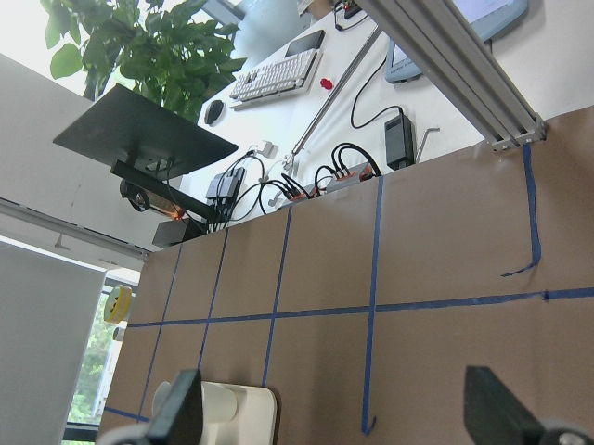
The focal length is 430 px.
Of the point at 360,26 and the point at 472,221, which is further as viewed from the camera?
the point at 360,26

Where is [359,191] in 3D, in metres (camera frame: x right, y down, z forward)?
(0.111, -0.057, 0.789)

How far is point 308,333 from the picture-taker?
756mm

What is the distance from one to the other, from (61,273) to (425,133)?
2139 mm

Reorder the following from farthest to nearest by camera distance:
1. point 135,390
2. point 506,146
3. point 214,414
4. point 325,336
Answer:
1. point 135,390
2. point 214,414
3. point 325,336
4. point 506,146

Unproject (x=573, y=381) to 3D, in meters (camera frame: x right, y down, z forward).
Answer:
(0.287, 0.167, 0.449)

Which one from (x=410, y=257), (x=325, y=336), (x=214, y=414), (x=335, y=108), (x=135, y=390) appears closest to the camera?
(x=410, y=257)

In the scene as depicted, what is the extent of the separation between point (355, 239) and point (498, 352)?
305 millimetres

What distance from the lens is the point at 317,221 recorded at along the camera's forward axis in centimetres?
84.7

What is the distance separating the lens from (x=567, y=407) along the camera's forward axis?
444 millimetres

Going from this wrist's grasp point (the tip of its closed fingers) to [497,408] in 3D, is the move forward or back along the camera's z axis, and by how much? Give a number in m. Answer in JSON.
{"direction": "back", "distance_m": 0.040}

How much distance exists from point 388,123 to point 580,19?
0.351m

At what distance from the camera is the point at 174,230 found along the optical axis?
1341mm

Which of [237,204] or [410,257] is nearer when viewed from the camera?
[410,257]

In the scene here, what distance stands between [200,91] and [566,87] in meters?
2.548

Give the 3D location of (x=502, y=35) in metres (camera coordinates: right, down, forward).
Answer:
(0.368, -0.338, 0.777)

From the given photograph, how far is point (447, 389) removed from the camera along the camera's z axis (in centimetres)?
54.3

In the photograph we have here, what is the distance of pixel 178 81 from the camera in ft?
9.241

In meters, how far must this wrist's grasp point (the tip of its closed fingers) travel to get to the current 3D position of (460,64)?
0.421

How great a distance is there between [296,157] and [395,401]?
0.686 metres

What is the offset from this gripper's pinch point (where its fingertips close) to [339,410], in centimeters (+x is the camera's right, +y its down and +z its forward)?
(4.9, 22.6, 49.1)

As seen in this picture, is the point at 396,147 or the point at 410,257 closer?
the point at 410,257

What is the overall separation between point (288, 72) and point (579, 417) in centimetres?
109.6

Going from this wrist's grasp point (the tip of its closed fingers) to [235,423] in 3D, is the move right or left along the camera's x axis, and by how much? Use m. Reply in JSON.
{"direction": "left", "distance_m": 0.131}

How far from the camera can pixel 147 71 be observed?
2.817 meters

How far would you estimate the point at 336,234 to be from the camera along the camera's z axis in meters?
0.795

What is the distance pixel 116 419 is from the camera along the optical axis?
3.804 ft
